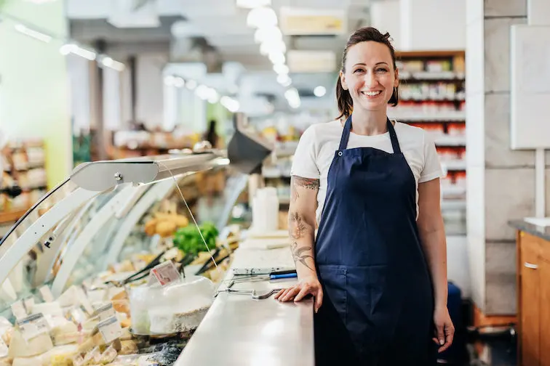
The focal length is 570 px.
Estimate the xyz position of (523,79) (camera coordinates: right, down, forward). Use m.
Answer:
(1.83, -0.76, 4.20)

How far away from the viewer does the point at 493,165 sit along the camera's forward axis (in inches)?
169

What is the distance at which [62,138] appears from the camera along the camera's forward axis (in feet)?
34.2

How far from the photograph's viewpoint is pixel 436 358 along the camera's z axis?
2143 mm

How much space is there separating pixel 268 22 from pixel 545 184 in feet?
15.1

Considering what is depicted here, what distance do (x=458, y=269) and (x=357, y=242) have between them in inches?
147

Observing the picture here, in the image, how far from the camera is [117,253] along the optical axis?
3.26m

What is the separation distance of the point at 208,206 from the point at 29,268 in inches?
137

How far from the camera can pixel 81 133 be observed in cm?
1138

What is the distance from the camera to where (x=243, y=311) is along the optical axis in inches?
69.2

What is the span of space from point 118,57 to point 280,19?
19.9 feet

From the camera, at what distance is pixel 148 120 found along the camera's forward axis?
16812mm

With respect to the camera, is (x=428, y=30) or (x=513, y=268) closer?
(x=513, y=268)

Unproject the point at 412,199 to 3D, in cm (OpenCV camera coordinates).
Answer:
(49, 6, 204)

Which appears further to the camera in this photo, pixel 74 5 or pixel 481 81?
pixel 74 5

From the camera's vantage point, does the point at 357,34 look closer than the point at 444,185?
Yes

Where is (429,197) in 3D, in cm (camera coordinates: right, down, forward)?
(57, 5, 212)

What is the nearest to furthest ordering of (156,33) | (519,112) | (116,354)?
(116,354) → (519,112) → (156,33)

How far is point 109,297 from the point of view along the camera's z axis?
2.53m

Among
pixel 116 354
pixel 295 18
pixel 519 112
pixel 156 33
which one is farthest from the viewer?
pixel 156 33

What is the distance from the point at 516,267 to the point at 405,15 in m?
3.96

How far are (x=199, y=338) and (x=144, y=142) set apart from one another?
9421 millimetres

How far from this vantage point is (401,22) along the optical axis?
24.7 ft
